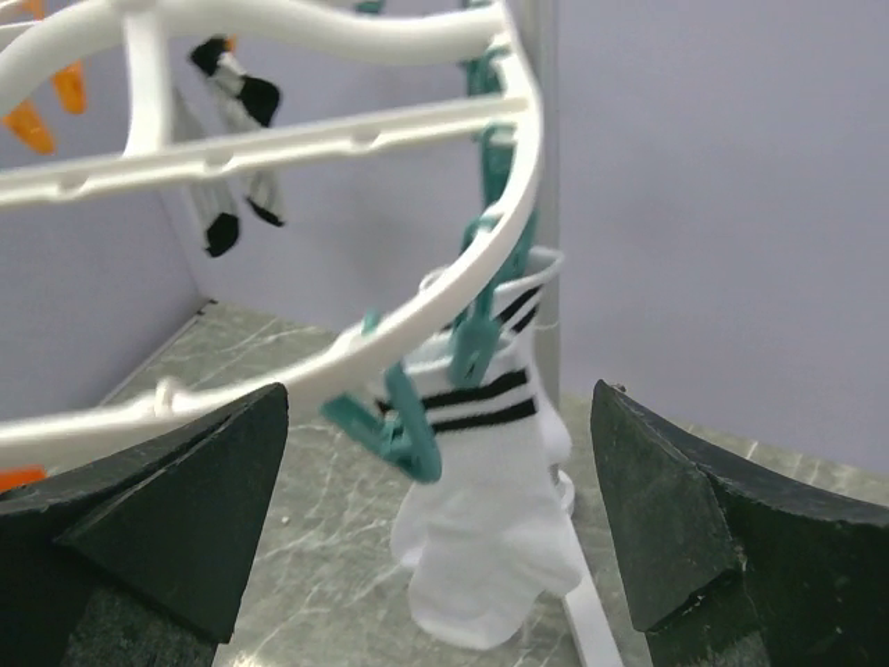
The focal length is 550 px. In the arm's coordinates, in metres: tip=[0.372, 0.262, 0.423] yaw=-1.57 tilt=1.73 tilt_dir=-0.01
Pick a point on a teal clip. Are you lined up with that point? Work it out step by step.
Teal clip: pixel (477, 341)
Going straight down, the gripper lands: below the image
Error right in the image ≈ 0.011 m
Error up in the image ≈ 0.071 m
Image right, in the arm's axes = (cos(yaw), sin(yaw)) = (cos(-1.57), sin(-1.57)) = (0.001, -1.000)
Image up, in the arm's axes = (-sin(yaw), cos(yaw)) = (1.000, 0.001)
Move = error right × image right + error up × image up = 0.011 × (0.001, -1.000) + 0.071 × (1.000, 0.001) = (0.071, -0.011) m
Target = tip + move = (0.372, 0.262) + (0.071, -0.011) = (0.443, 0.251) m
Length of the move = √(0.071² + (-0.011)²) = 0.072 m
Lined up (within 0.02 m)? 0.072 ≥ 0.02, so no
